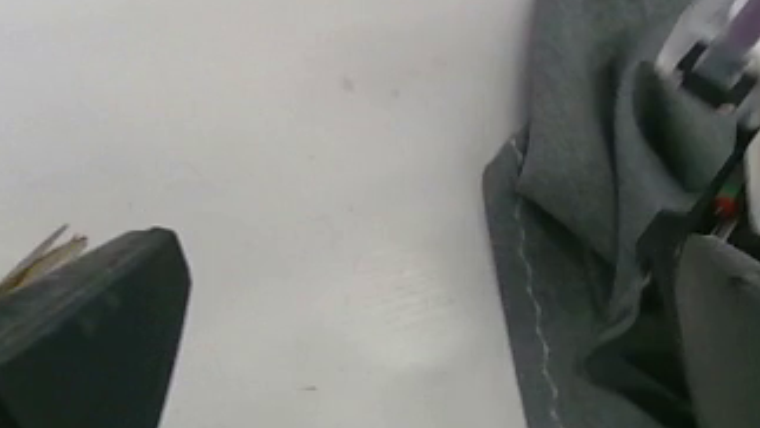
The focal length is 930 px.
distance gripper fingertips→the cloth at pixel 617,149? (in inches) 17.1 inches.
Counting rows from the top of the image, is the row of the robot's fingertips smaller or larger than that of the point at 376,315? Smaller.
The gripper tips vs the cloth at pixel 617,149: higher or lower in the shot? Lower.
